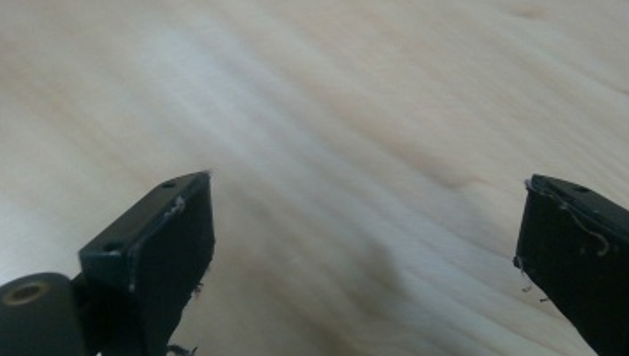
The image puts the point at (548,273) at a depth of 85 mm.
The distance from the camera to the point at (121,89) is 128 mm.
The point at (257,158) sits 131 mm from the camera.
From the lens, the point at (194,153) is about 127 mm away.
The point at (227,39) sits 142 mm from the camera.
The distance from the camera to the point at (23,181) is 113 mm.
The point at (610,236) is at a depth of 68 mm.
